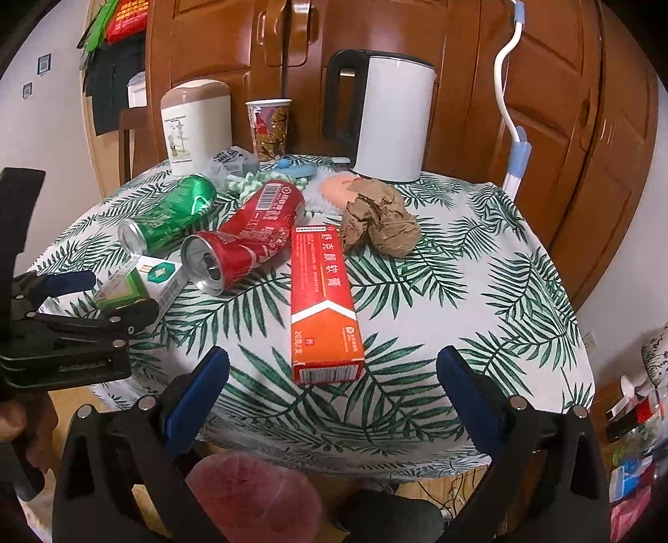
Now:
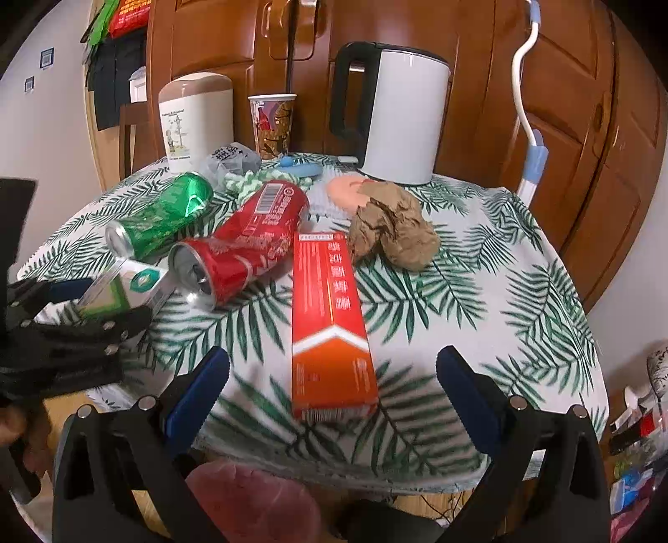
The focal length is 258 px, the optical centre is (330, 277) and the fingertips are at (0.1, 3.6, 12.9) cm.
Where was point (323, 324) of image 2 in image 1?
[317, 301]
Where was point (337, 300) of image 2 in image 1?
[329, 280]
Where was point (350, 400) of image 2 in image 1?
[341, 360]
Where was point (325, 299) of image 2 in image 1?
[319, 280]
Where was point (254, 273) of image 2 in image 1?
[257, 261]
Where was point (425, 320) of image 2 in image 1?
[409, 299]
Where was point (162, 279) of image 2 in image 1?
[178, 271]
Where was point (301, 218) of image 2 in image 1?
[297, 214]
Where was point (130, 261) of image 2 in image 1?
[143, 256]
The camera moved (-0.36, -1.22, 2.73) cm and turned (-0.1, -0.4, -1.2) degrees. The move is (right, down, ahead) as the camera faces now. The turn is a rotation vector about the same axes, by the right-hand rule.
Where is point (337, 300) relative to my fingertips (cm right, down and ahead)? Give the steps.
Same point in image 1: (329, 280)
Lens distortion: small
With the camera's turn undone = (329, 280) rotated by (0.1, 0.4, 1.2) degrees = (331, 280)
Shift in y = 280 - 300 = -20 px
Pixels from centre = 280 - 277 = 3 px
Depth = (focal length * move down - pixels from centre * move ahead) / shift = (258 * (-1.22) - 3 * 2.73) / (-20) = (-314.76 - 8.19) / (-20) = -322.95 / (-20) = 16.1 cm
Right of the camera = (x - centre x) * depth / focal length = (337 - 330) * 16.1 / 258 = 0.4 cm
Down from the camera = (y - centre y) * depth / focal length = (300 - 277) * 16.1 / 258 = 1.4 cm
From the fingertips = (right, down, depth) - fingertips = (0.4, 1.4, 16.1) - (0.1, 3.6, 12.9) = (0.3, -2.2, 3.2) cm
Between the fingers? no
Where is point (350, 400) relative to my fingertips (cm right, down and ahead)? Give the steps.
Same point in image 1: (341, 360)
Lens distortion: too large to triangulate
Depth by eye ~ 11.0 cm
Right of the camera ~ 1.0 cm
Down from the camera ~ 5.7 cm
From the fingertips = (right, down, depth) - fingertips = (1.0, 5.7, 11.0) - (0.1, 3.6, 12.9) = (0.9, 2.1, -1.9) cm
Between the fingers? maybe
